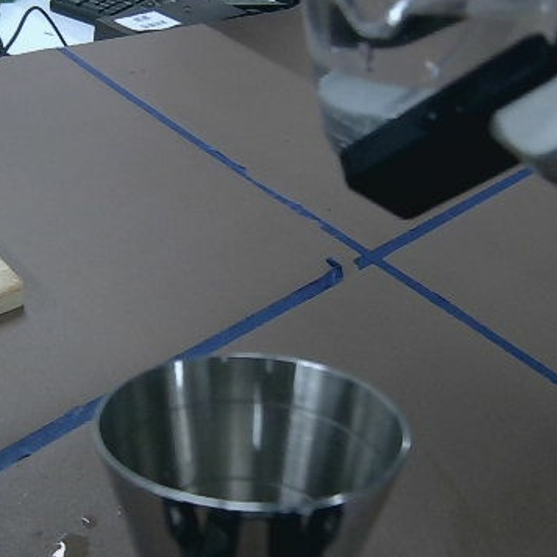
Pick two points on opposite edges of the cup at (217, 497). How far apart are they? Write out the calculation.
Real span: about 4.0 cm
Edges: (119, 497), (384, 497)
Span in pixels = 384 - 119 = 265 px
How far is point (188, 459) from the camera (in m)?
0.142
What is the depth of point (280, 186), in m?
0.590
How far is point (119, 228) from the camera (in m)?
0.507
